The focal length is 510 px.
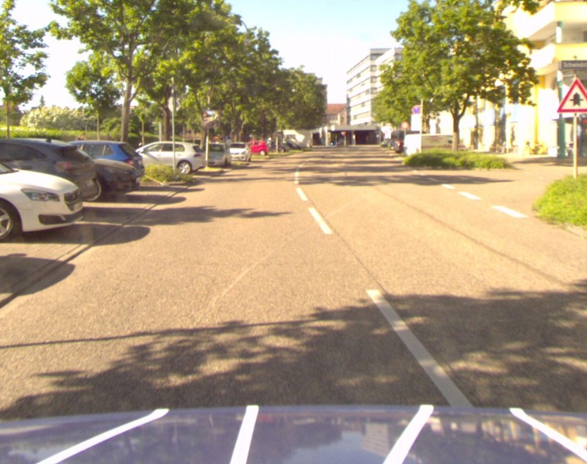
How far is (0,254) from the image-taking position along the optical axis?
288 inches

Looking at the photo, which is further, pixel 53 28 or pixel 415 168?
pixel 415 168

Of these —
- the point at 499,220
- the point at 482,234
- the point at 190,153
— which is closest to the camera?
the point at 482,234

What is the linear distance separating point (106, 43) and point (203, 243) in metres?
11.9

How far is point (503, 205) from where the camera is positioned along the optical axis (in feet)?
41.8

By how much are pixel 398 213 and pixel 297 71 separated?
46.9 metres

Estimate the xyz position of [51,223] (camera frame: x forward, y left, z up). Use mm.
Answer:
(7663, 3723, 126)

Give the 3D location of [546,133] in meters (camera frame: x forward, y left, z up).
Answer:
(41.35, -19.59, 7.89)

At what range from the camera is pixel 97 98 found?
2844 cm

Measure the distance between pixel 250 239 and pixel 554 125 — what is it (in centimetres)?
3889

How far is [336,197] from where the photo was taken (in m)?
13.6

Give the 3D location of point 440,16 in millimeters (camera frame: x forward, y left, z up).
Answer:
(27222, -7916, 11722)

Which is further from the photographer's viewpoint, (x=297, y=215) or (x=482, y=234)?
(x=297, y=215)

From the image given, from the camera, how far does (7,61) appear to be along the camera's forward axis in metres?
17.0

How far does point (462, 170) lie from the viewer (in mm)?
25774

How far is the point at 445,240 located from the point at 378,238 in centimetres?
102

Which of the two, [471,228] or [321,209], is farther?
[321,209]

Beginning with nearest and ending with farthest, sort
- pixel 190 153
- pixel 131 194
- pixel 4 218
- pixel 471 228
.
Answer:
1. pixel 4 218
2. pixel 471 228
3. pixel 131 194
4. pixel 190 153

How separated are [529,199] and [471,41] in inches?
810

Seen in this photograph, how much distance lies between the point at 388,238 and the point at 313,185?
332 inches

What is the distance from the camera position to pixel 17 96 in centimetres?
1879

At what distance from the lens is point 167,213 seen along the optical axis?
11797 millimetres

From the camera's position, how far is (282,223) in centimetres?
979
